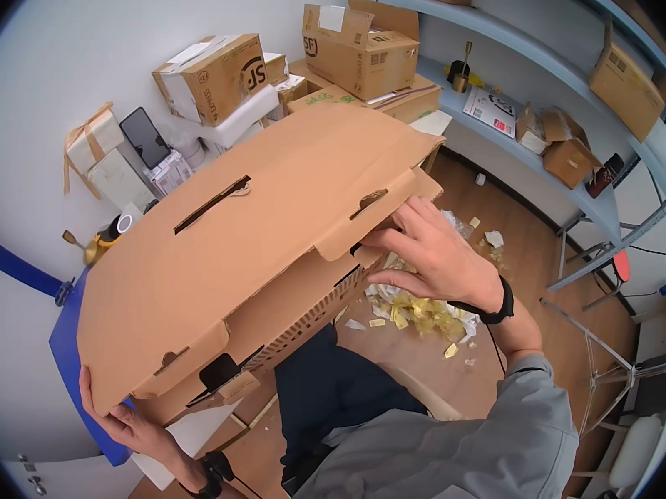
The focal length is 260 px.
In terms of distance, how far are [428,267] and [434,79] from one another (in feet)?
3.861

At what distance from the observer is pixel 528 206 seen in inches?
49.05

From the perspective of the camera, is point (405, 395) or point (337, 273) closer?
point (337, 273)

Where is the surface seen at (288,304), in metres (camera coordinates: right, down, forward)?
(-0.048, 0.059, 0.267)

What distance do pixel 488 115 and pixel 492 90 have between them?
1.016ft

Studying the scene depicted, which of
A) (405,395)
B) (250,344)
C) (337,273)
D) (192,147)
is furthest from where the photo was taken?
(192,147)

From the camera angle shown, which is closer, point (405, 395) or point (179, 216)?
point (179, 216)

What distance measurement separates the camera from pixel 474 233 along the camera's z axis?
133.9 centimetres

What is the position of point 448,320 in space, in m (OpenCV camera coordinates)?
(0.527, 0.325, 1.061)

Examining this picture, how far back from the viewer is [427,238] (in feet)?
0.820

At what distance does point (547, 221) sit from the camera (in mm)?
1139

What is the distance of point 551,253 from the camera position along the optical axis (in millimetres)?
1092

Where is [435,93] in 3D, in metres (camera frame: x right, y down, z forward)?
(0.327, -0.495, 0.655)

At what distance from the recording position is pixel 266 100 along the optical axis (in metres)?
0.543

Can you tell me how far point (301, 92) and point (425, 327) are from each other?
1.039 metres

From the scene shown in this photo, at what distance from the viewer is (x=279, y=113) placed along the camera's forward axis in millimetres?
668

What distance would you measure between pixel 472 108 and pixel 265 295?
1.055m

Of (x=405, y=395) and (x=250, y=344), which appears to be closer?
(x=250, y=344)

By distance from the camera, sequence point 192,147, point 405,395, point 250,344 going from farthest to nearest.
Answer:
point 192,147 → point 405,395 → point 250,344

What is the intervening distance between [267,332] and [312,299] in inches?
2.41

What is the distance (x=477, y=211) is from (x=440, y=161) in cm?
41.6

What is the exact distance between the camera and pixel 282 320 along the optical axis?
0.263m

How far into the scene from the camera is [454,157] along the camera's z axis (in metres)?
1.523
